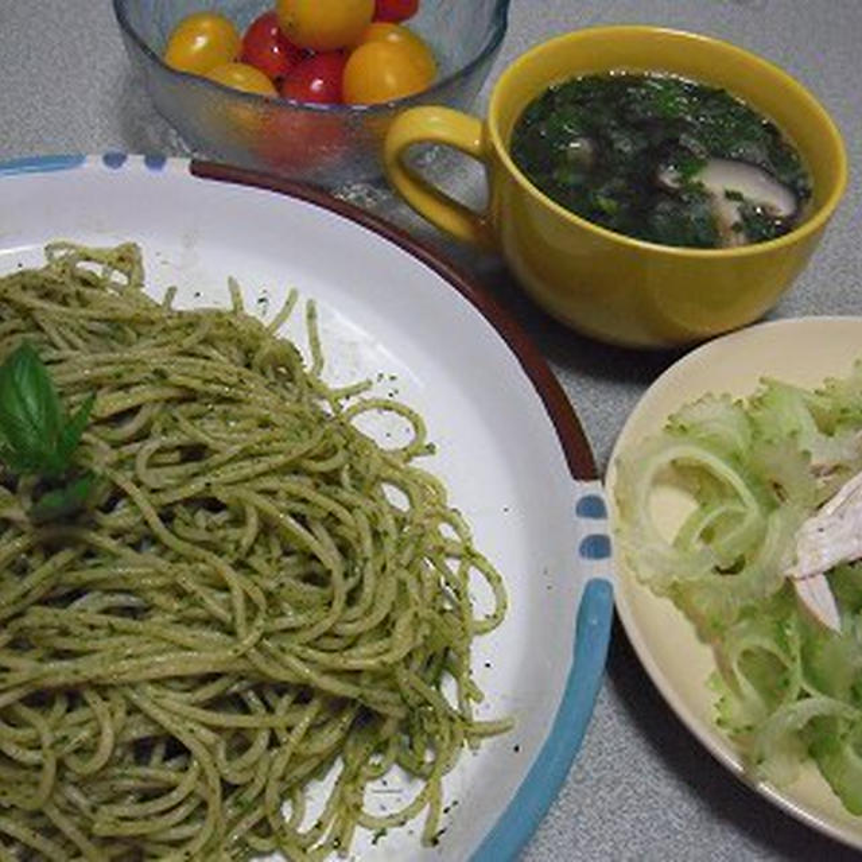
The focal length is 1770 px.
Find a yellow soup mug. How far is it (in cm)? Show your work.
Location: (594, 252)
Edges: (388, 167), (829, 216)
Size in the image = √((829 − 388)² + (216 − 167)²) = 444 px
Actual size ≈ 13.7 cm
Depth = focal length × actual size ÷ size in the image = 1770 × 13.7 ÷ 444 = 54.6 cm
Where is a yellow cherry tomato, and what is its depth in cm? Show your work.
Location: (383, 73)
Edges: (344, 80), (426, 68)
Size in the image = √((426 − 344)² + (80 − 68)²) = 83 px
Actual size ≈ 2.8 cm
Depth = focal length × actual size ÷ size in the image = 1770 × 2.8 ÷ 83 = 59.7 cm
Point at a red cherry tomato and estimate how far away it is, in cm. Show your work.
Location: (268, 47)
Edges: (253, 20), (284, 74)
Size in the image = √((284 − 253)² + (74 − 20)²) = 62 px
Actual size ≈ 2.2 cm
Depth = focal length × actual size ÷ size in the image = 1770 × 2.2 ÷ 62 = 62.8 cm
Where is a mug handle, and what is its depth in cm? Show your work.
Location: (423, 189)
Edges: (415, 108), (465, 241)
Size in the image = √((465 − 415)² + (241 − 108)²) = 142 px
Actual size ≈ 4.5 cm
Depth = focal length × actual size ÷ size in the image = 1770 × 4.5 ÷ 142 = 56.1 cm
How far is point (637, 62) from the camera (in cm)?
58.8
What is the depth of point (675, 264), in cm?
52.8
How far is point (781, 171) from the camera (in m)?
0.57
